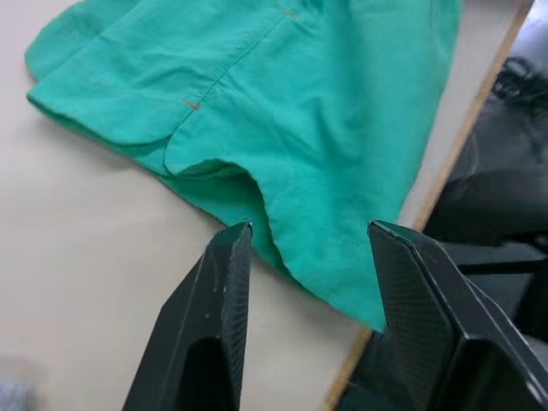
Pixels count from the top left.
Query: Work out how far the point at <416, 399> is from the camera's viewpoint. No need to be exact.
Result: About 0.07 m
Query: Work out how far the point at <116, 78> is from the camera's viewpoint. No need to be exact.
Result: About 0.18 m
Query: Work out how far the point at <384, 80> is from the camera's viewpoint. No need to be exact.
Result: About 0.19 m
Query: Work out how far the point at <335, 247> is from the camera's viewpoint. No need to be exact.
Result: About 0.15 m
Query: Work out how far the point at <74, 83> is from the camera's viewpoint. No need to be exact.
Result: About 0.19 m
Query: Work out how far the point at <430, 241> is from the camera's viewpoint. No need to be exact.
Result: About 0.08 m
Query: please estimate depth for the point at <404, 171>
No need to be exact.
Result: About 0.17 m
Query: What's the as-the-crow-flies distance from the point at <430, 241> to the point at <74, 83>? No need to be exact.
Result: About 0.20 m
